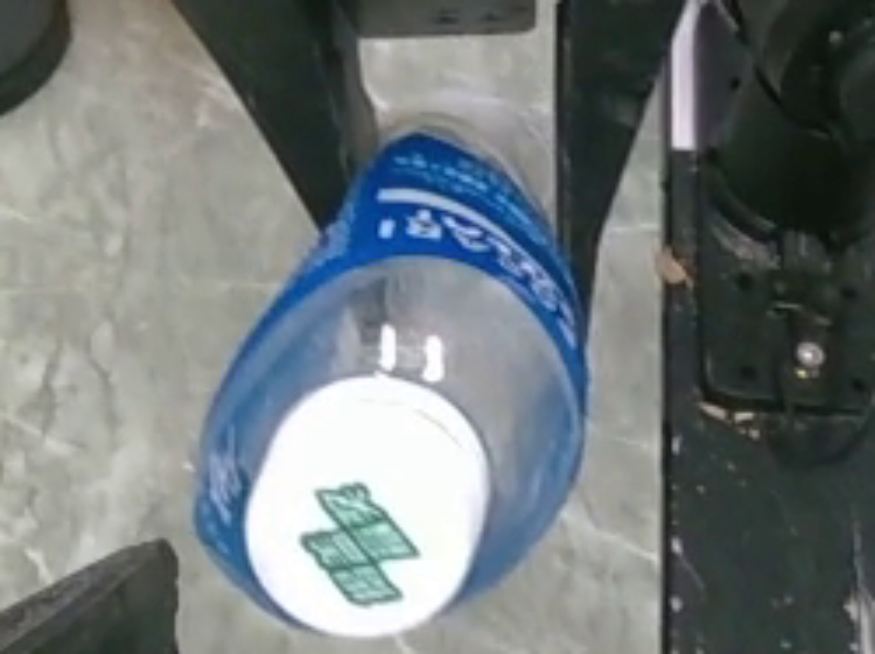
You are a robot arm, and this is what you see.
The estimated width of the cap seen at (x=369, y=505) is 3 centimetres.
